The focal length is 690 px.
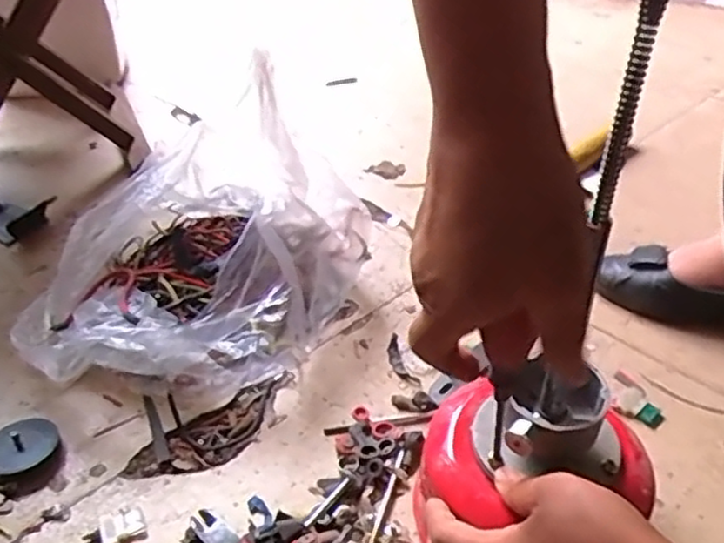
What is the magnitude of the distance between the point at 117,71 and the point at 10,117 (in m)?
0.207

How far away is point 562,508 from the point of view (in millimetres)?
340

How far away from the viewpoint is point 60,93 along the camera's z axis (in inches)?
34.61

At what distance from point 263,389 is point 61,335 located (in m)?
0.182

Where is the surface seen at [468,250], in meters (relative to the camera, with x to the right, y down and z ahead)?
(0.042, -0.008, 0.276)

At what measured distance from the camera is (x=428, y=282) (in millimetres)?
297

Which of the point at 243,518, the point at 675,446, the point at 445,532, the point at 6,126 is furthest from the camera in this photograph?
the point at 6,126

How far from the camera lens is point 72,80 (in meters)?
0.958

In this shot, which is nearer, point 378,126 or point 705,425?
point 705,425

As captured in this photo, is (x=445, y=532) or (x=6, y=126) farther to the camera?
(x=6, y=126)

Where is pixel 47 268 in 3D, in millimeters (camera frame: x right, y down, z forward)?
(-336, -3, 726)

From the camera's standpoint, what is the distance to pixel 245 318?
0.563 metres

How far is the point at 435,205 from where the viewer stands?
28.5cm

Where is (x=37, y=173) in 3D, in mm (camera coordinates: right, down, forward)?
(-435, -131, 909)

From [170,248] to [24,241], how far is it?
0.724 feet

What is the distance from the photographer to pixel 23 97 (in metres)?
1.056

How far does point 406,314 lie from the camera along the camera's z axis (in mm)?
667

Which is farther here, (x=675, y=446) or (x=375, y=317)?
(x=375, y=317)

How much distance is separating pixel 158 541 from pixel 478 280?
327mm

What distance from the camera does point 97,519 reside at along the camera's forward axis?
48.7 cm

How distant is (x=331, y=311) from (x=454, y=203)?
39.5cm

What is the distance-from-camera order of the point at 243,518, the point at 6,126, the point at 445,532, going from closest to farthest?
the point at 445,532, the point at 243,518, the point at 6,126

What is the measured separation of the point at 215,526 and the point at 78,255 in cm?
28.0
